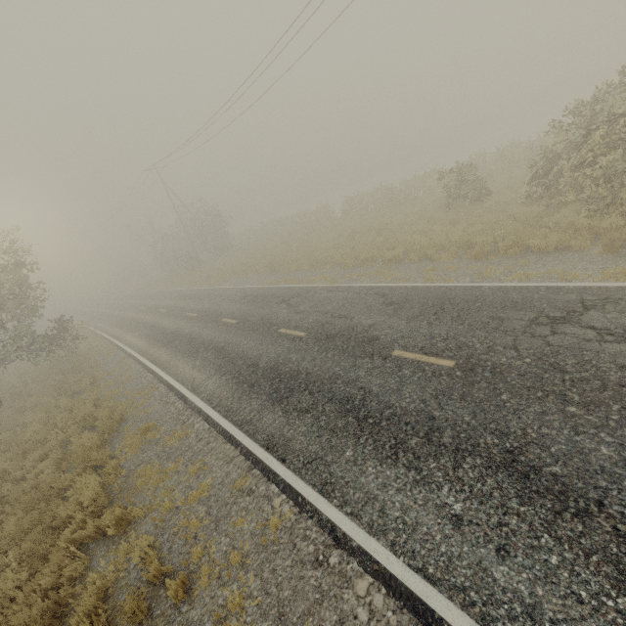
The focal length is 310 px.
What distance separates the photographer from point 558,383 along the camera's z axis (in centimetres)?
507

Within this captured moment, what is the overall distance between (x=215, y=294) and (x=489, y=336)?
1755 centimetres

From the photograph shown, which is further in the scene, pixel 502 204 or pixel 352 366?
pixel 502 204

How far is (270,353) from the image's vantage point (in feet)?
33.0

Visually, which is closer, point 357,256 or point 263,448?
point 263,448

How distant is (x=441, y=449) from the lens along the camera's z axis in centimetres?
491

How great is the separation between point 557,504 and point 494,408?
5.22 ft

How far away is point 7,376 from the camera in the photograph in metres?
23.7

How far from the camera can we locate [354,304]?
10.9 m

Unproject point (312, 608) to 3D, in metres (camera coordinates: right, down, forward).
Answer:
(-0.01, 3.75, 3.97)

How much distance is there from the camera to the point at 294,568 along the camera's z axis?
4.46m

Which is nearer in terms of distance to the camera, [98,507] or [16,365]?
[98,507]

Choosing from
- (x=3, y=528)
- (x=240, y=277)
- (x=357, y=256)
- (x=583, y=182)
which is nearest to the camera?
(x=3, y=528)

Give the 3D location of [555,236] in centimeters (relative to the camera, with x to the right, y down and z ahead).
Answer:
(714, -226, 923)

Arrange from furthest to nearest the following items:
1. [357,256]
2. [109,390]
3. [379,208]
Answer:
[379,208], [357,256], [109,390]

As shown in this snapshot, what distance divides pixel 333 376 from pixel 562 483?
4641 mm

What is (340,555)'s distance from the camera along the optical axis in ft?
14.3

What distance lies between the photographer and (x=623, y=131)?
337 inches

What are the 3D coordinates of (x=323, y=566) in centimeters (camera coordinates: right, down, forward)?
(14, 351, 432)
